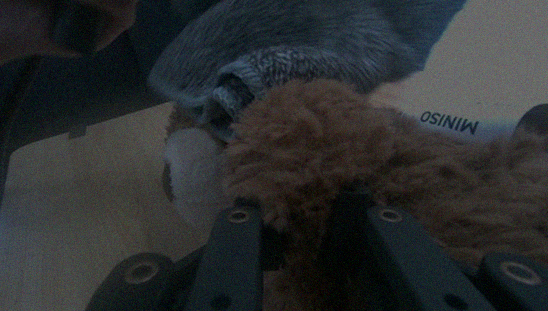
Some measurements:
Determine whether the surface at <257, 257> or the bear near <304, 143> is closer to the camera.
The surface at <257, 257>

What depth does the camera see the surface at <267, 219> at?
Approximately 78 millimeters

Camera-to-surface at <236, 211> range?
Approximately 76 millimeters

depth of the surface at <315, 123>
Approximately 86 millimeters

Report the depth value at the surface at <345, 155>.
Approximately 85 millimeters

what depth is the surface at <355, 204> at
Approximately 77 millimeters

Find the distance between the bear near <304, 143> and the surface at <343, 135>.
Approximately 12 millimeters

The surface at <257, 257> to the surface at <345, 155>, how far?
Approximately 42 millimeters

